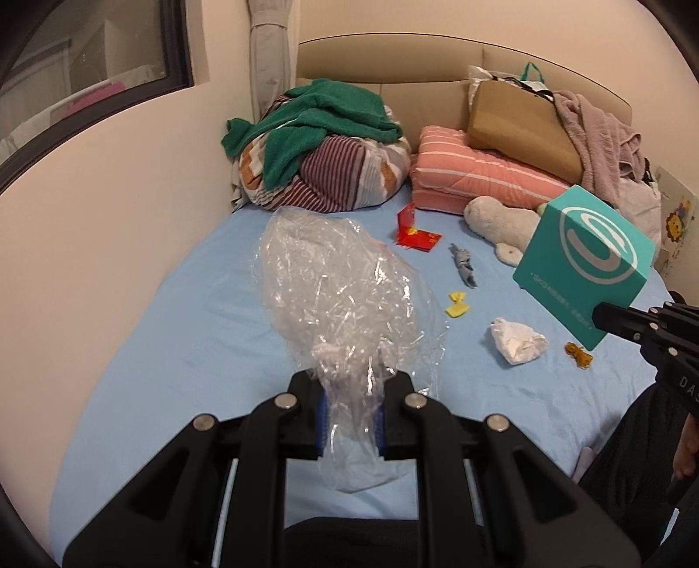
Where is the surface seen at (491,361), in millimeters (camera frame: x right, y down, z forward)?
(245, 136, 411)

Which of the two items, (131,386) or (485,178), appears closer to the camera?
(131,386)

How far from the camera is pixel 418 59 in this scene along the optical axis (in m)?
0.795

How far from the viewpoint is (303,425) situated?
0.235 ft

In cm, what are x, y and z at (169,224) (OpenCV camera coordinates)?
(-51.1, -16.7, 61.6)

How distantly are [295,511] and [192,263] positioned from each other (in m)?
0.664

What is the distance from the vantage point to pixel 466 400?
368 mm

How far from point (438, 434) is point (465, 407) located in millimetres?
366

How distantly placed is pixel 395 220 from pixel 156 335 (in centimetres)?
69.6

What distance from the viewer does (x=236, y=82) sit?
0.696 m

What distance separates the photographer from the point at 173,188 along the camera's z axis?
0.599 meters

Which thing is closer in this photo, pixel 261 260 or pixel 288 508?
pixel 261 260

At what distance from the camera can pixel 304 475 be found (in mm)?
301

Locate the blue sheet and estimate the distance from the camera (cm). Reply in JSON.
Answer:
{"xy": [174, 350], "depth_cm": 45.9}

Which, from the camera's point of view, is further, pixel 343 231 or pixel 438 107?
pixel 438 107

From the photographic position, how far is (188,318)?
51.9cm

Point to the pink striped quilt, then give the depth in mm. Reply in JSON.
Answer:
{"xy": [475, 174], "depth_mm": 634}

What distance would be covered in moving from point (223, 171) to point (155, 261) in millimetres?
391

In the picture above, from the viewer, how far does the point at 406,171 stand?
82.2 cm
